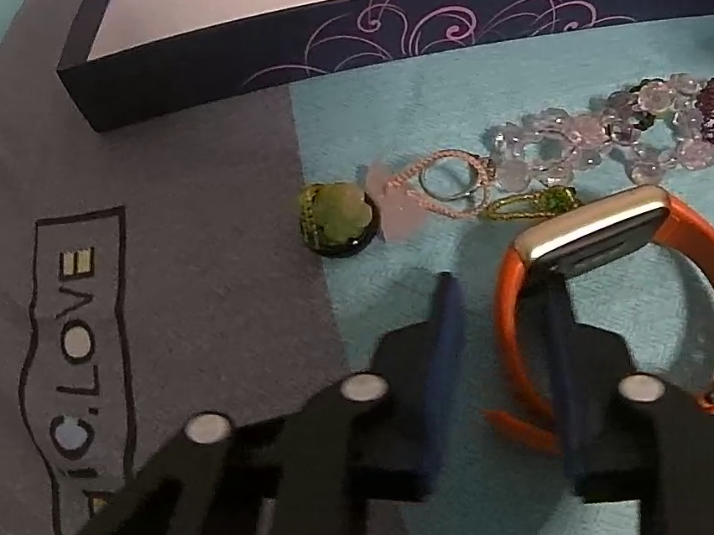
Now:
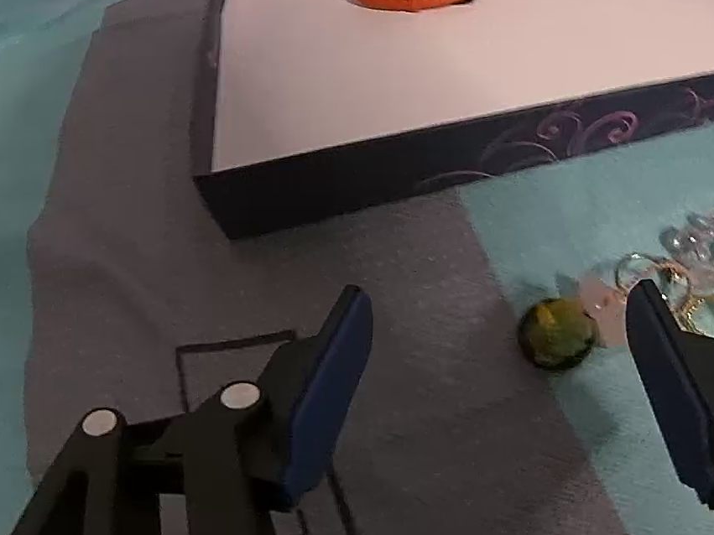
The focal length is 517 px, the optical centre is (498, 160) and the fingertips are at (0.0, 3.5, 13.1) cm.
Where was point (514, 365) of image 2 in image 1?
[294, 248]
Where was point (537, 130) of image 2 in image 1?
[357, 22]
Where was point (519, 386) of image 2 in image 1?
[292, 268]
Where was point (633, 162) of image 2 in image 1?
[475, 62]
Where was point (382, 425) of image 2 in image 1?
[166, 292]
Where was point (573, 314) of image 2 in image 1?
[349, 199]
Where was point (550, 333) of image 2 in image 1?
[316, 213]
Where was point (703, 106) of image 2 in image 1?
[560, 7]
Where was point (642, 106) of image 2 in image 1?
[478, 0]
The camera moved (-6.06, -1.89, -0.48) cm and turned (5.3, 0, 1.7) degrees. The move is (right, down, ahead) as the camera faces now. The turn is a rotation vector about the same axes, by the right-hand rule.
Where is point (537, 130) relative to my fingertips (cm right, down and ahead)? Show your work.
In image 1: (357, 22)
Lens distortion: small
With the camera's turn undone = (357, 22) rotated by (-5.3, 0, -1.7) degrees = (357, 76)
Parallax in x = 357 − 537 = -180 px
Pixels from centre = 357 − 498 = -141 px
Depth = (focal length × move right − pixels from centre × move ahead) / parallax = (517 × (-6.06) − (-141) × (-0.48)) / (-180) = (-3133.02 − 67.68) / (-180) = -3200.7 / (-180) = 17.8 cm
Right of the camera = (x − centre x) × depth / focal length = (537 − 498) × 17.8 / 517 = 1.3 cm
Down from the camera = (y − centre y) × depth / focal length = (130 − 160) × 17.8 / 517 = -1.0 cm
From the fingertips = (right, down, depth) − fingertips = (1.3, -1.0, 17.8) − (0.0, 3.5, 13.1) = (1.3, -4.5, 4.7) cm
Would the fingertips close on that exact spot? no
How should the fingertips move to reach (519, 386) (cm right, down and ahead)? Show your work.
In image 1: (292, 268)
Lens distortion: too large to triangulate
Estimated depth ≈ 13.1 cm
Right of the camera ≈ 0.6 cm
Down from the camera ≈ 6.2 cm
From the fingertips = (right, down, depth) − fingertips = (0.6, 6.2, 13.1) − (0.0, 3.5, 13.1) = (0.6, 2.7, 0.0) cm
Would the fingertips close on that exact spot? no
